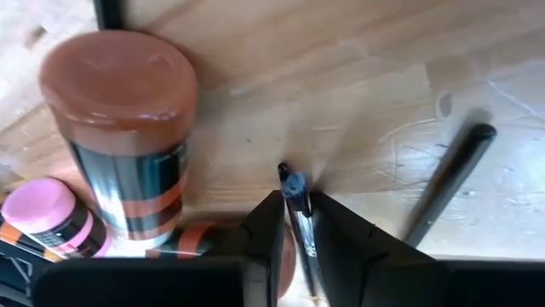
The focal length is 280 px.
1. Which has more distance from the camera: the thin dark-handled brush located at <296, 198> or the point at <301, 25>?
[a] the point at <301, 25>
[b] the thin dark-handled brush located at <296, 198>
b
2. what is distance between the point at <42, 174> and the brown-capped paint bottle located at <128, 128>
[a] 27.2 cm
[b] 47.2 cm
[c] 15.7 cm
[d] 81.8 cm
c
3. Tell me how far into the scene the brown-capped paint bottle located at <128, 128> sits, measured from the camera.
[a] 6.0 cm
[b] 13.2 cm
a
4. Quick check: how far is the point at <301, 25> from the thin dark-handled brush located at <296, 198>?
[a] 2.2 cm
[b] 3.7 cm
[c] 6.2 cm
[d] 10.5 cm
c
